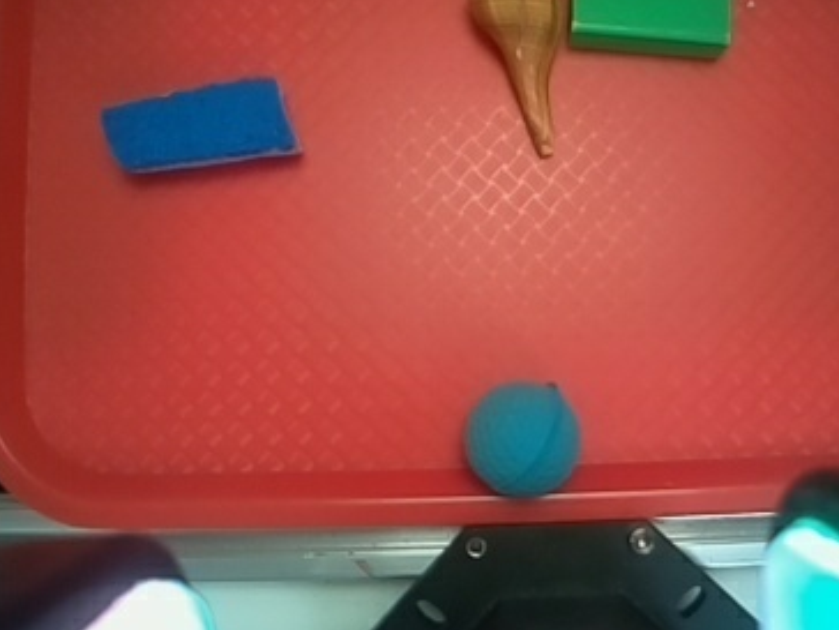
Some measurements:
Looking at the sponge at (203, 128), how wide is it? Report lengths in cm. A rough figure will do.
around 3 cm

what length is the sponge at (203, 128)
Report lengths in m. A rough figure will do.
around 0.07 m

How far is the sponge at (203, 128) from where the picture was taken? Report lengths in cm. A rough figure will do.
around 27 cm

